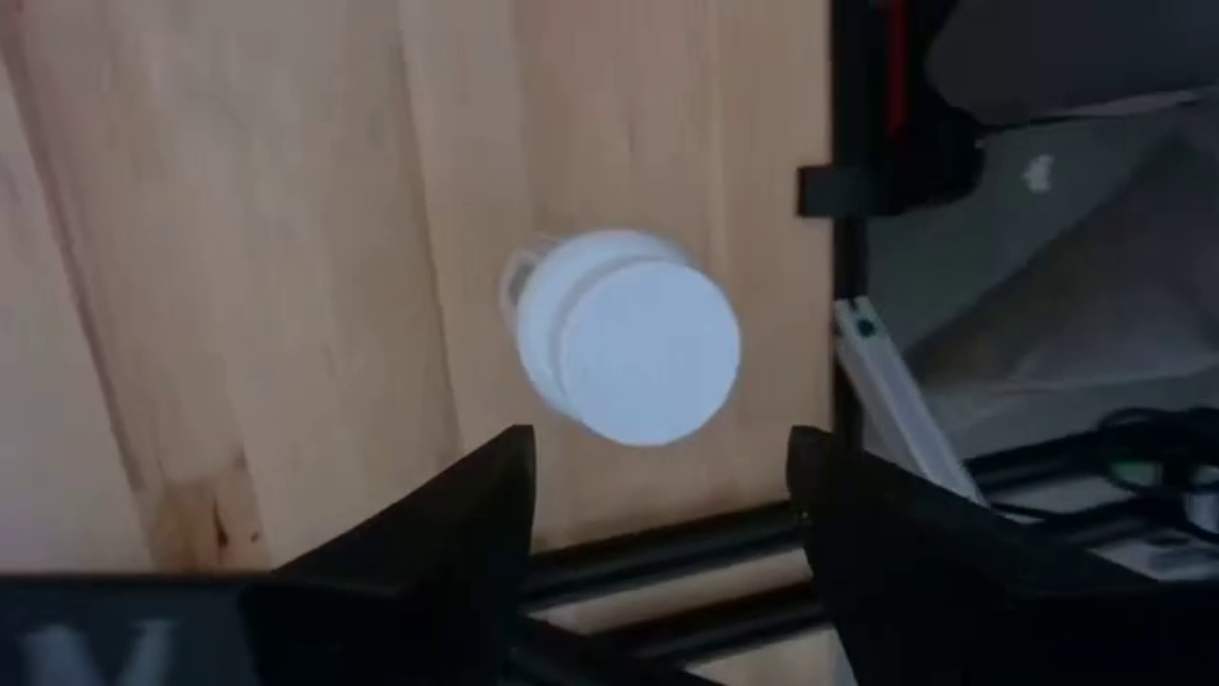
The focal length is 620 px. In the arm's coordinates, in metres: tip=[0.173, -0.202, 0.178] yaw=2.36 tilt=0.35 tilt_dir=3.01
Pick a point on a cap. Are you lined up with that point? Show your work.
Cap: pixel (639, 355)
Where the gripper would land: (592, 393)
Offset right in the picture ≈ 0.013 m
Offset up in the picture ≈ 0.010 m
Picture right, in the arm's axes = (cos(yaw), sin(yaw)) = (cos(2.36), sin(2.36)) = (-0.710, 0.704)
Picture up, in the arm's axes = (-sin(yaw), cos(yaw)) = (-0.704, -0.710)
Move = offset right × picture right + offset up × picture up = 0.013 × (-0.710, 0.704) + 0.010 × (-0.704, -0.710) = (-0.016, 0.002) m
Target = tip + move = (0.173, -0.202) + (-0.016, 0.002) = (0.157, -0.200) m
Length of the move = √((-0.016)² + 0.002²) = 0.016 m
Lined up (within 0.02 m)? 0.016 < 0.02, so yes
